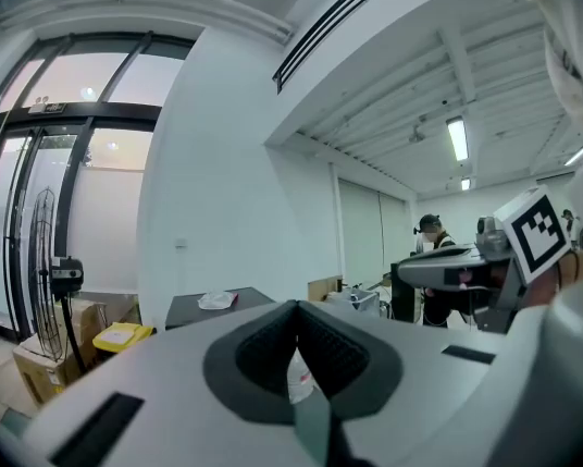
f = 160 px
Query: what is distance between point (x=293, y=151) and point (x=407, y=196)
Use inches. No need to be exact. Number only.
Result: 160
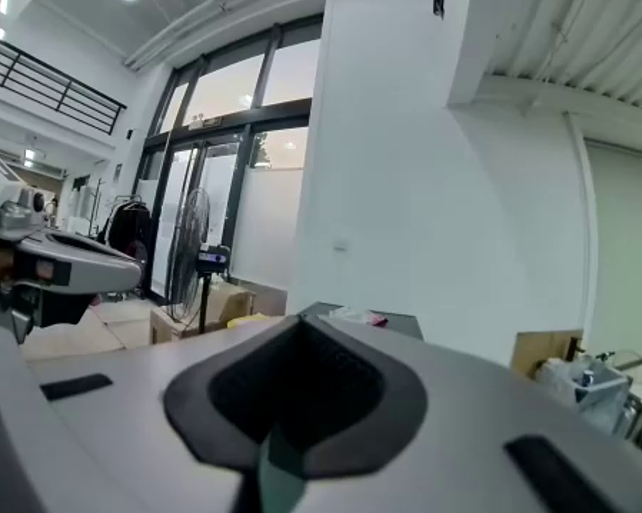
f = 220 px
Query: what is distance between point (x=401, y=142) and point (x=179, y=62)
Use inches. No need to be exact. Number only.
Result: 189
